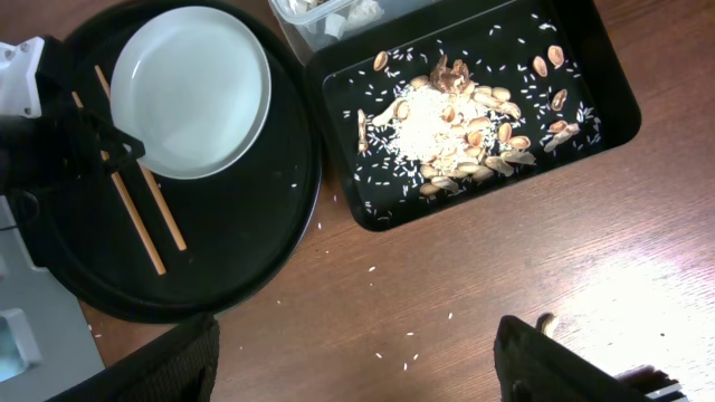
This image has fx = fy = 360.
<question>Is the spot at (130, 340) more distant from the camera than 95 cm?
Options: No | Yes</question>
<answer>No</answer>
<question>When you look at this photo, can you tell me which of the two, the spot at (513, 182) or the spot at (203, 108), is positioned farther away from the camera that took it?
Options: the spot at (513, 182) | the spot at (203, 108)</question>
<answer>the spot at (203, 108)</answer>
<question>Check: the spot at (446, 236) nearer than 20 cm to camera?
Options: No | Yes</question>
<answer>No</answer>
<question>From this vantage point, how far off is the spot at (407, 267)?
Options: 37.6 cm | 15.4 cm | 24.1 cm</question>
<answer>37.6 cm</answer>
